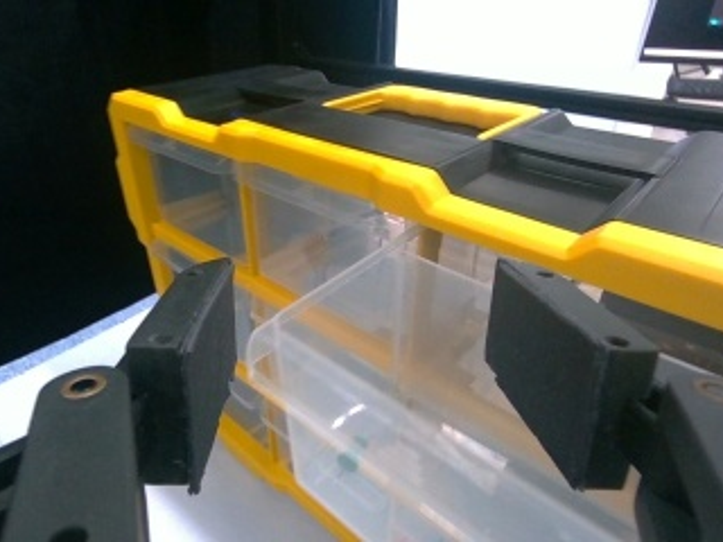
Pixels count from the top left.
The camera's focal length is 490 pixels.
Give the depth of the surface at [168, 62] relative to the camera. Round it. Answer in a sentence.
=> Relative to the camera, the surface at [168, 62] sits at a depth of 1.22 m.
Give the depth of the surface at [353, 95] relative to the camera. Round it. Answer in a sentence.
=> Relative to the camera, the surface at [353, 95] sits at a depth of 0.32 m.
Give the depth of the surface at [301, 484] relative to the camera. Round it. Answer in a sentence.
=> Relative to the camera, the surface at [301, 484] sits at a depth of 0.19 m.
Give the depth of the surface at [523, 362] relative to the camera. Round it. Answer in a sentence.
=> Relative to the camera, the surface at [523, 362] sits at a depth of 0.09 m.
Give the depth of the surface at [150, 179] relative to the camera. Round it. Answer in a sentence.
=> Relative to the camera, the surface at [150, 179] sits at a depth of 0.36 m.
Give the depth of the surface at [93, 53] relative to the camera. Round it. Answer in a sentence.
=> Relative to the camera, the surface at [93, 53] sits at a depth of 1.07 m.
